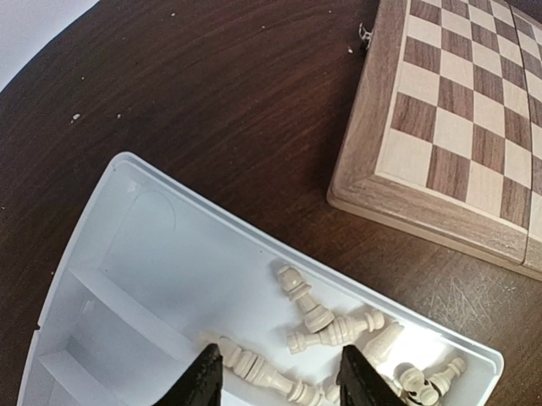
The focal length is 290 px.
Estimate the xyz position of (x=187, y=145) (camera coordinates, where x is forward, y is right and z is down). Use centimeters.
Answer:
(19.6, -6.6, -4.7)

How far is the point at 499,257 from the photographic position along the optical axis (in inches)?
5.75

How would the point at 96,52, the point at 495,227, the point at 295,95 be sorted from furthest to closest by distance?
the point at 96,52 > the point at 295,95 > the point at 495,227

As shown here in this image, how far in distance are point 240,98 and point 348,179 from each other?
0.10 metres

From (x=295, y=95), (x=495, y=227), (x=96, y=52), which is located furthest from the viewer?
(x=96, y=52)

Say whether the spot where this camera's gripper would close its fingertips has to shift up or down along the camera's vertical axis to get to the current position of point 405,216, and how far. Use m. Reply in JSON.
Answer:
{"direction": "up", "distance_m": 0.050}

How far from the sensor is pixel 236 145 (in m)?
0.19

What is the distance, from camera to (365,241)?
6.91 inches

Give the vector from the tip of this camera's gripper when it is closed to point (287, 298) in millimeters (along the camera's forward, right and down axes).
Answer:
(75, 4, 0)

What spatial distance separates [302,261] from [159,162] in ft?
0.42

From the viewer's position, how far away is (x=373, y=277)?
0.17 meters

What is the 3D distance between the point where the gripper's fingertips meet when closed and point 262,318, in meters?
0.07

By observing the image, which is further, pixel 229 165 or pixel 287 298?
pixel 229 165

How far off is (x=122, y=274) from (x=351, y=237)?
15.8 cm

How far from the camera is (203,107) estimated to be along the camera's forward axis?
7.92 inches

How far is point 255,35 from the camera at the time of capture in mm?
214

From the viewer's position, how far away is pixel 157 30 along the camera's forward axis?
0.23 m

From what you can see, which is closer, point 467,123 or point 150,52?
point 467,123

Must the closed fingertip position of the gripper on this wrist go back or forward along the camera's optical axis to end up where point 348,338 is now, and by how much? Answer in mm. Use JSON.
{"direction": "forward", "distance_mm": 59}

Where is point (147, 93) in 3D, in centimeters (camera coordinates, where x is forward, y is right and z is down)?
(20.8, -11.0, -9.9)

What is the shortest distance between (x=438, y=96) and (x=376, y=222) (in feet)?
0.33

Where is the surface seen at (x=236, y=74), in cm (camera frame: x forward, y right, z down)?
(20.5, -3.3, -10.7)

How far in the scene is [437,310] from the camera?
0.16 m

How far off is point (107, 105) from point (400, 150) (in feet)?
0.78

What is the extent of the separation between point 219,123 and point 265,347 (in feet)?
0.51

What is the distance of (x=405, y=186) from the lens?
0.16 meters

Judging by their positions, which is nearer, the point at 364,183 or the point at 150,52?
the point at 364,183
